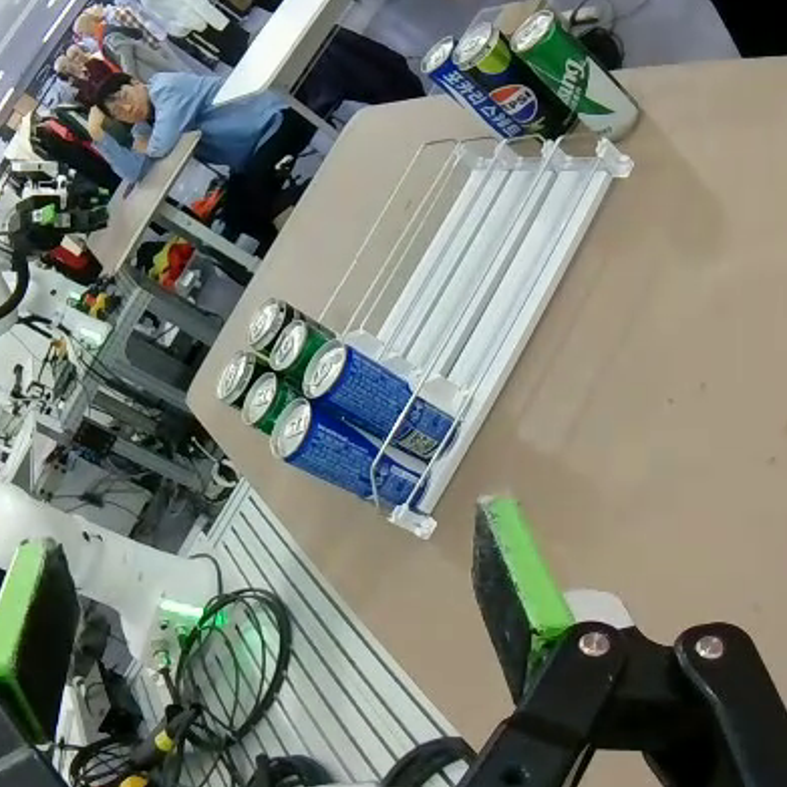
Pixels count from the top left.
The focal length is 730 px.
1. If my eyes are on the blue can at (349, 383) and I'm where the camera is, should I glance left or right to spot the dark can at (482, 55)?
Right.
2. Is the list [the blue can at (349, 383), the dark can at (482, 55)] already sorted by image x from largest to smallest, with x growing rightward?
No.
